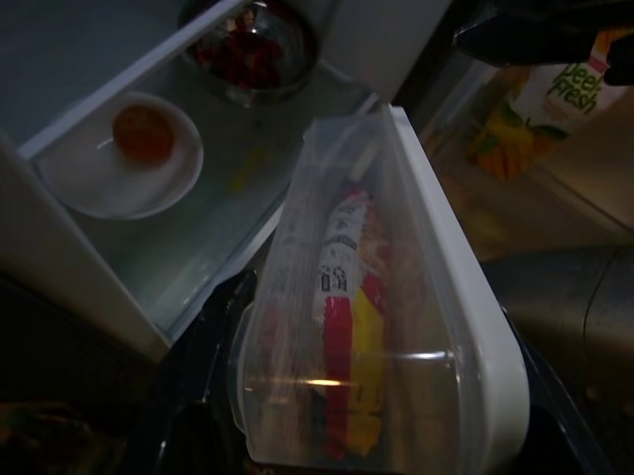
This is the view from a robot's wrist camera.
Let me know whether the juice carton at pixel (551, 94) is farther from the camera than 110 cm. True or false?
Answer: false
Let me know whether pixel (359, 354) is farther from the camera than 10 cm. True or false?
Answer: false
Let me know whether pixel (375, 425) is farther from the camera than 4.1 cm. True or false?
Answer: true
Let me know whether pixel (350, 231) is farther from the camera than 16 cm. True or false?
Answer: false
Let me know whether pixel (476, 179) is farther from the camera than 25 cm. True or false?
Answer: true
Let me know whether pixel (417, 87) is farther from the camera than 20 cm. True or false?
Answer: true
